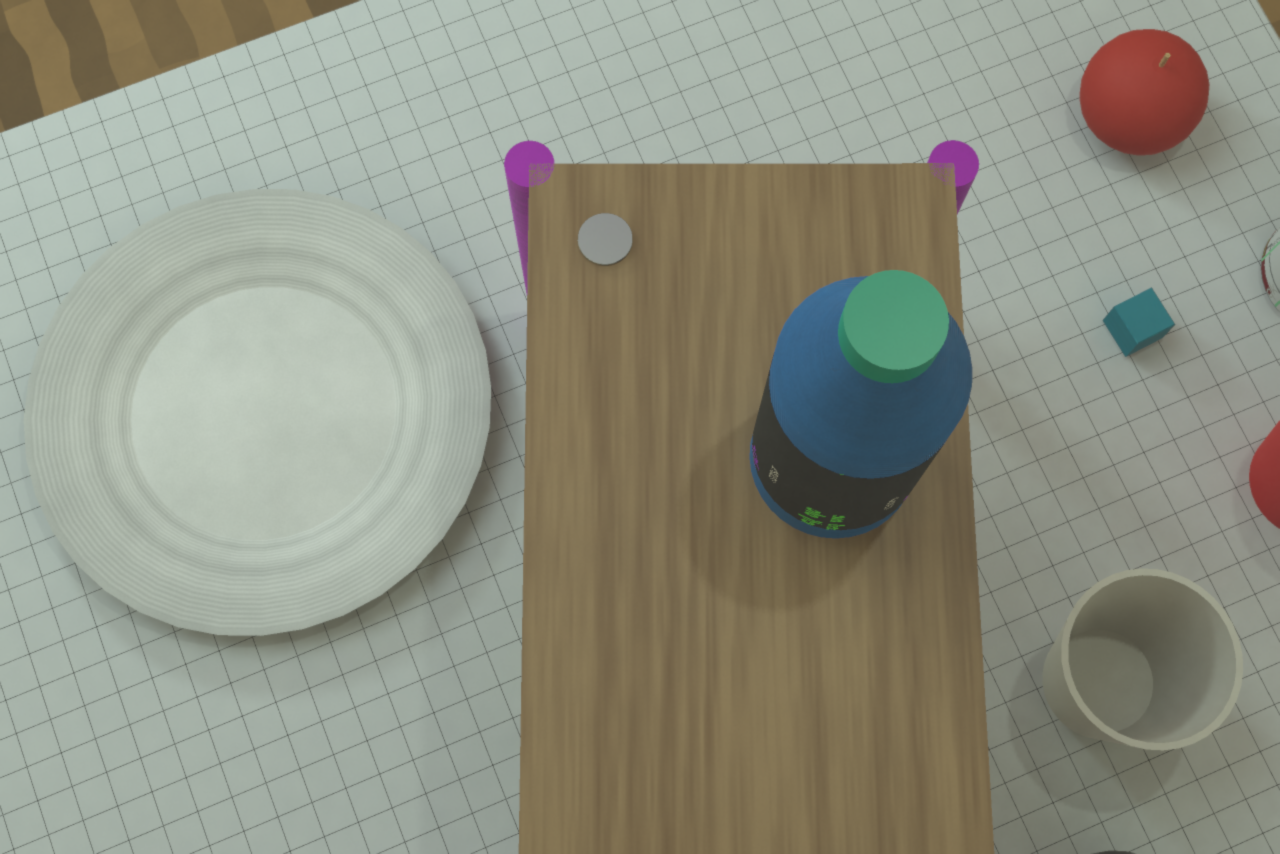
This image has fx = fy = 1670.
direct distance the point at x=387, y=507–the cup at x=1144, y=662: 370 millimetres
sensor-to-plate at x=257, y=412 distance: 827 millimetres
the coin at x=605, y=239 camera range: 646 millimetres
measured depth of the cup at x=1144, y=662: 796 millimetres
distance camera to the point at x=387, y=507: 808 millimetres
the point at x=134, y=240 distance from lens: 838 millimetres
